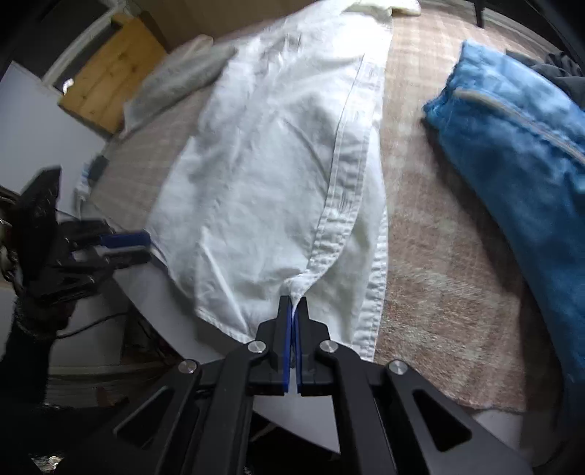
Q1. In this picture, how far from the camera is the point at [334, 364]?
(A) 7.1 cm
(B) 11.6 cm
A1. (A) 7.1 cm

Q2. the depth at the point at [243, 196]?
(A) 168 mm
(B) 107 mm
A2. (A) 168 mm

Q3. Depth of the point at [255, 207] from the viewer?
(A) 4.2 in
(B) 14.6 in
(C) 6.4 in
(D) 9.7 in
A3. (C) 6.4 in

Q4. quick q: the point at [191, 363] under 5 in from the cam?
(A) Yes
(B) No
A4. (A) Yes

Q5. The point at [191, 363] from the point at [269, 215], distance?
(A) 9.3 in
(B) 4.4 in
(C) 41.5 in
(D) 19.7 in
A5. (B) 4.4 in

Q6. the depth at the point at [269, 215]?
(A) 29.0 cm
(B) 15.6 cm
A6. (B) 15.6 cm

